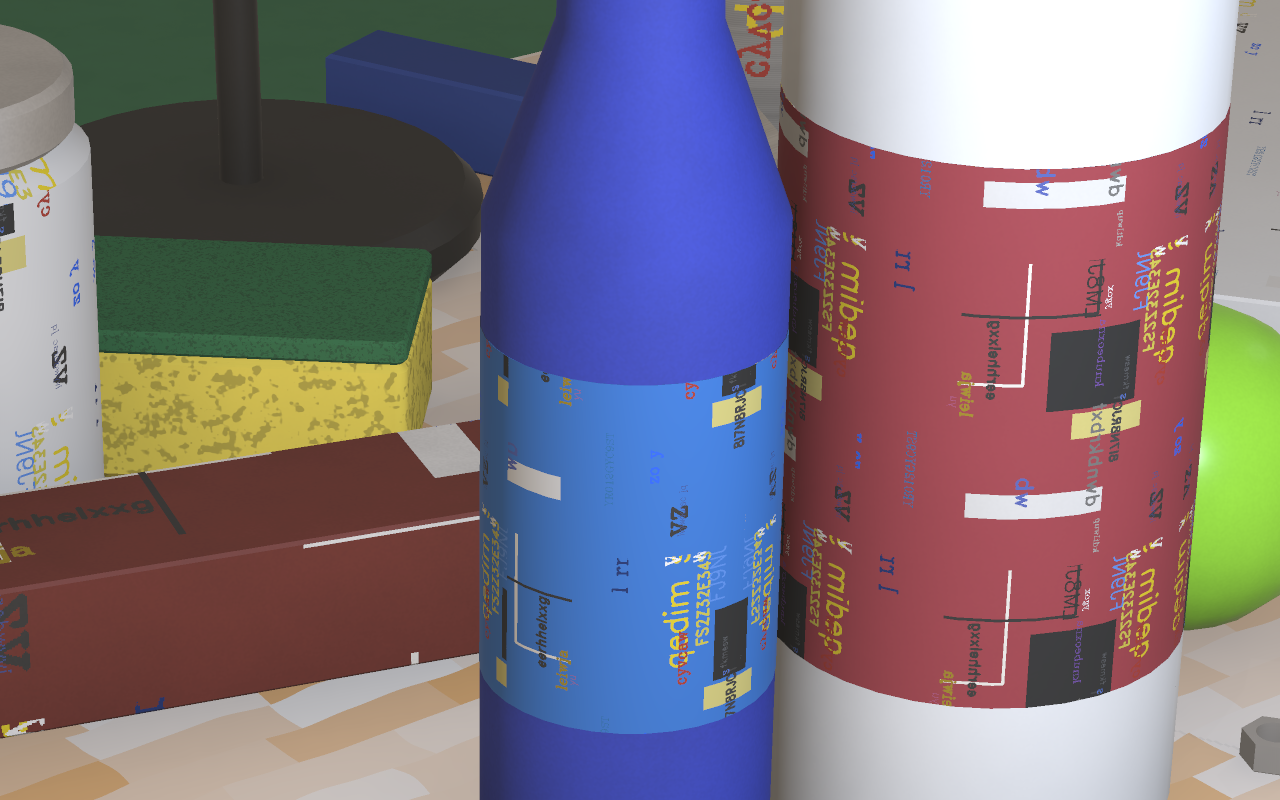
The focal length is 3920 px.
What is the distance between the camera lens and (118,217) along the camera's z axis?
1.061m

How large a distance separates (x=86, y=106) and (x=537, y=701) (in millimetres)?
2696

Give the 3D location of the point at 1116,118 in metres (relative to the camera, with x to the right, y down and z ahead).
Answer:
(0.089, -0.052, 0.730)

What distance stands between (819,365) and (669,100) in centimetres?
7.2

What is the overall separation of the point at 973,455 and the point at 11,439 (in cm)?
23.6

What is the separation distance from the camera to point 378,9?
11.990 feet

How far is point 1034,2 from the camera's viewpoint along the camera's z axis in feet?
2.353

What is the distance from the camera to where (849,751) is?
794 millimetres

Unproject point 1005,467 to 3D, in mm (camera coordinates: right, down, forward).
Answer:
(71, 13, 757)

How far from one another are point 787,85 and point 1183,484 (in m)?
0.114

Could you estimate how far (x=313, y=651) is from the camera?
2.826 ft

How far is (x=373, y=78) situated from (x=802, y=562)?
1.307 ft

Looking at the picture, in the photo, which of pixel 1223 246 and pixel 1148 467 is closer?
pixel 1148 467

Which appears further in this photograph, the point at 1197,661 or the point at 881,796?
the point at 1197,661

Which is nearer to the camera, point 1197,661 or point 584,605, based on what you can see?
point 584,605

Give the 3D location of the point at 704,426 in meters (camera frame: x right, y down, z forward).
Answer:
(0.012, 0.005, 0.743)

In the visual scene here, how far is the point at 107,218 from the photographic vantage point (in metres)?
1.060

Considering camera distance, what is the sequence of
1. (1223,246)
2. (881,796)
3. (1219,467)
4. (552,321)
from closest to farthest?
(552,321) < (881,796) < (1219,467) < (1223,246)

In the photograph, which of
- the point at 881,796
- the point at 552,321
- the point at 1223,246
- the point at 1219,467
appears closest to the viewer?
the point at 552,321

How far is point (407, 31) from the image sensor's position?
3.601 metres

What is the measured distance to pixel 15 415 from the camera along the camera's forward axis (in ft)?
2.864

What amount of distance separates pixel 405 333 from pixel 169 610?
0.407 ft

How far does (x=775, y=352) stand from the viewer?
0.752 m
